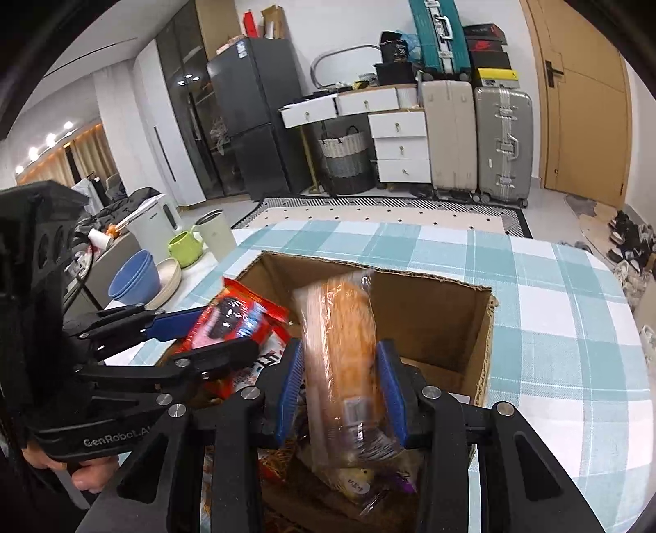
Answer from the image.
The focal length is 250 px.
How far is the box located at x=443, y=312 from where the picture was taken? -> Estimated at 0.18 m.
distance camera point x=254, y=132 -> 2.00 m or so.
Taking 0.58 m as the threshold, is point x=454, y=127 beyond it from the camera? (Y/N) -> Y
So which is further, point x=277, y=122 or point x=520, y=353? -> Point x=277, y=122 is farther.
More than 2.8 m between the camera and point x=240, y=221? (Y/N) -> N
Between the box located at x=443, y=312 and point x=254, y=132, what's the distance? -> The distance is about 2.51 m.
